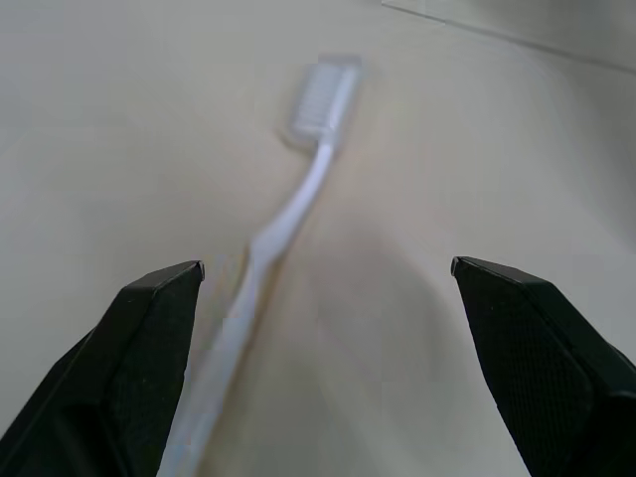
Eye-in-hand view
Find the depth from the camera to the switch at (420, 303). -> This image doesn't seem to have a switch in it.
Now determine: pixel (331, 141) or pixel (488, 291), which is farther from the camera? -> Pixel (331, 141) is the farther one.
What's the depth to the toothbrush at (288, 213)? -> The camera is 5 inches from the toothbrush at (288, 213).
